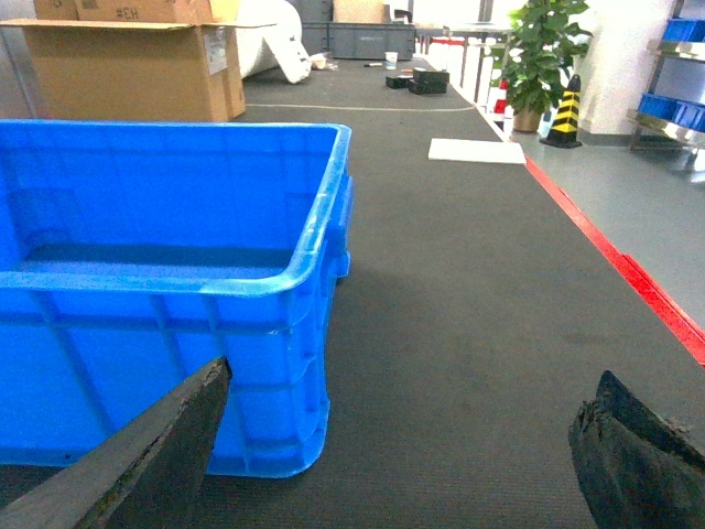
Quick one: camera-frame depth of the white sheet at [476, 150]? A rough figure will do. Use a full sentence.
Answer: The distance from the camera to the white sheet at [476, 150] is 104 centimetres.
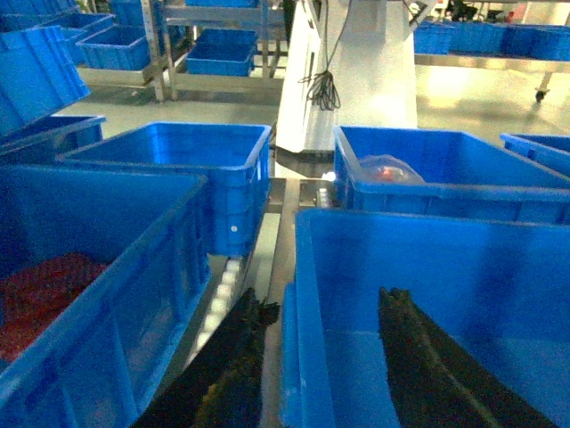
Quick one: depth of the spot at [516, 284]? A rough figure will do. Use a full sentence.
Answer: The distance from the camera to the spot at [516, 284] is 42 centimetres.
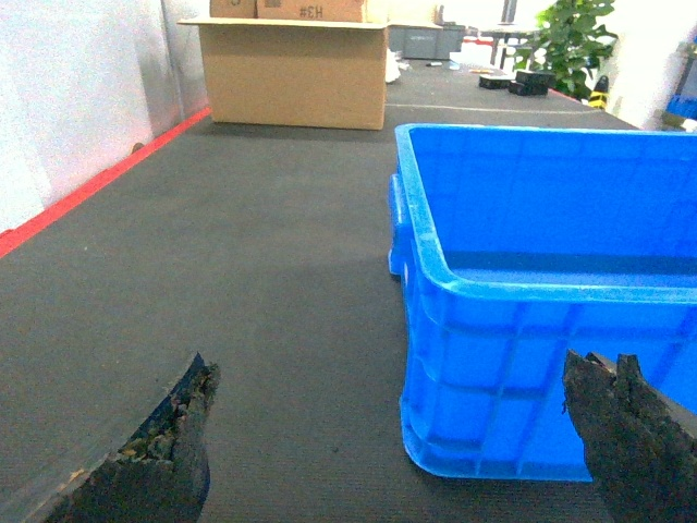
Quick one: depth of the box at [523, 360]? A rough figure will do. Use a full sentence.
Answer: The distance from the camera to the box at [523, 360] is 25 centimetres.
